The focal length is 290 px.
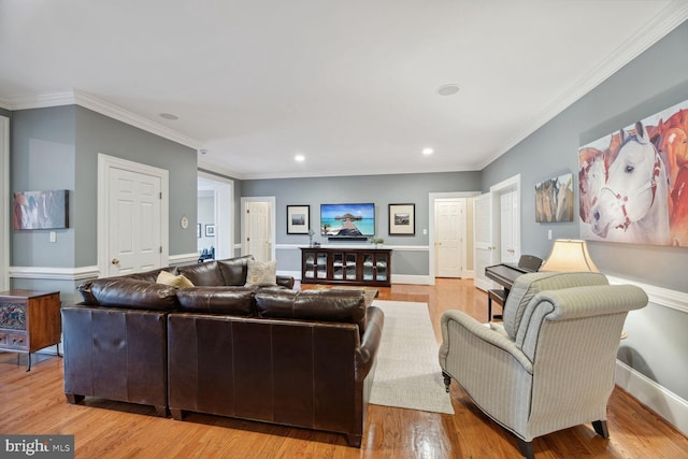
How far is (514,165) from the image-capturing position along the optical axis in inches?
172

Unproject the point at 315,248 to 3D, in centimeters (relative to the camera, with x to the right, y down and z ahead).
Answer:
(-63, 43, 641)

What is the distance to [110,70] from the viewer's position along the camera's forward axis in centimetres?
252

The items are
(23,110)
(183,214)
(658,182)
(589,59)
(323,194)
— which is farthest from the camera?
(323,194)

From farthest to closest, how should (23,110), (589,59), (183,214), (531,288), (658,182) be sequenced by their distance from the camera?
1. (183,214)
2. (23,110)
3. (589,59)
4. (658,182)
5. (531,288)

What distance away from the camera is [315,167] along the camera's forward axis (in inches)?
249

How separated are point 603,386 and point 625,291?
614mm

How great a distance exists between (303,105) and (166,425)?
304 cm

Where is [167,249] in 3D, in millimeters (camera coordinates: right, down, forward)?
(-2506, 289, 4090)

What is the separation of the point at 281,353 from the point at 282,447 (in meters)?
0.54

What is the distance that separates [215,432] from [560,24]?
3.48 meters

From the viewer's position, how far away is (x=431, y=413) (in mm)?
2014

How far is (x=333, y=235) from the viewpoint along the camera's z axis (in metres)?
6.82

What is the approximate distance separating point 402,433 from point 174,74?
3351 mm

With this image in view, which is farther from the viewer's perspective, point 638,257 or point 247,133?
point 247,133

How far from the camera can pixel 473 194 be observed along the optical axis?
6.14 m

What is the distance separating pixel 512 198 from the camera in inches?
184

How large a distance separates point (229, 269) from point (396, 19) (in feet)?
11.6

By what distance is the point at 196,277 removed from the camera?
3506 mm

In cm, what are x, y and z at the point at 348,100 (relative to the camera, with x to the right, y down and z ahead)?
(5, -137, 306)

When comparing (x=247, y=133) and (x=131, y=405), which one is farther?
(x=247, y=133)

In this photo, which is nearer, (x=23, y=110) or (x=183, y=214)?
(x=23, y=110)

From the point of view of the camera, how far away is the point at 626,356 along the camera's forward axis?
230 cm
